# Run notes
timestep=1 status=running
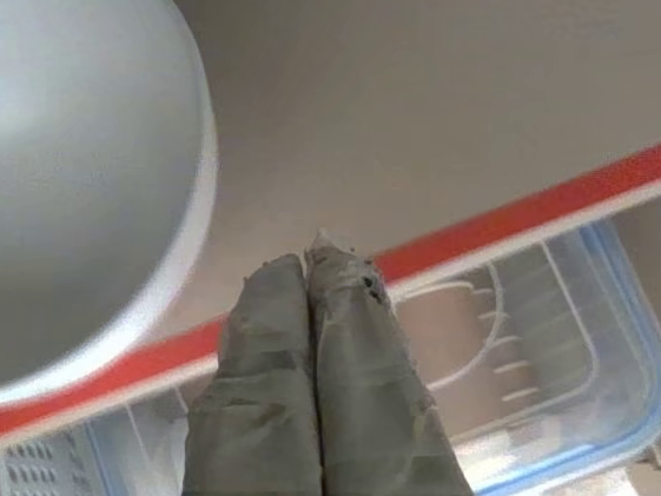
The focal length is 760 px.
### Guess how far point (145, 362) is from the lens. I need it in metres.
0.21

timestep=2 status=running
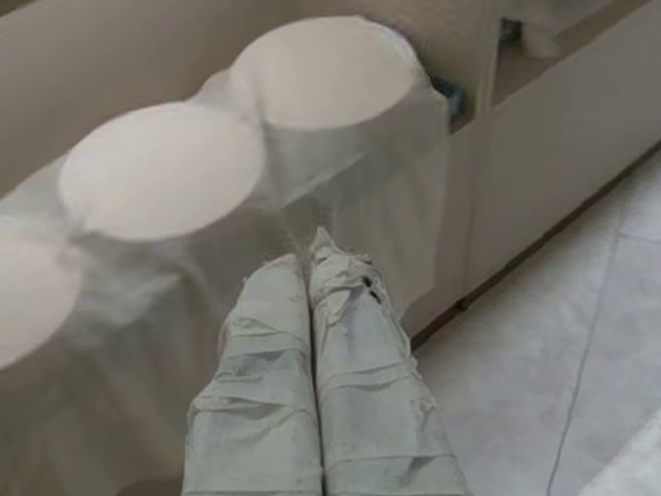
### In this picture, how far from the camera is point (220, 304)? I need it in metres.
0.87

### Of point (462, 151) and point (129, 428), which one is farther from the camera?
point (462, 151)

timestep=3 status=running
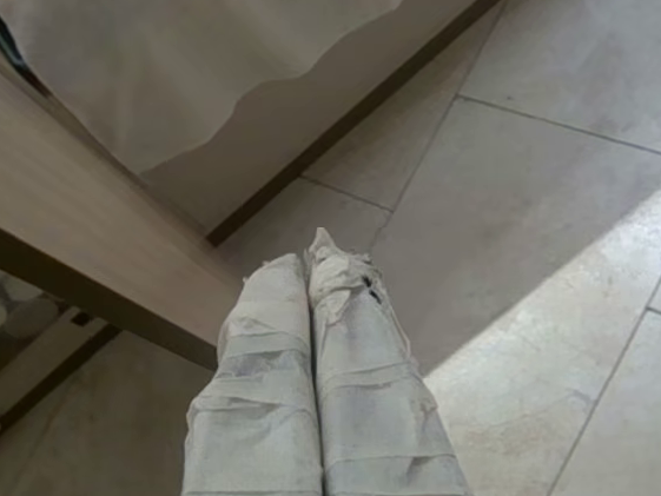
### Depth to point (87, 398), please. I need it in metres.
1.13

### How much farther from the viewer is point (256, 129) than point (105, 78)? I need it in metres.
0.21

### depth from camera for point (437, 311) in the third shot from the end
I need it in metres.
0.48

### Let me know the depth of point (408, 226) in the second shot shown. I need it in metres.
1.10

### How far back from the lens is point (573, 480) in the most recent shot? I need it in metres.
0.88

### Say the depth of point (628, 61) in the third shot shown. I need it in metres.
1.05

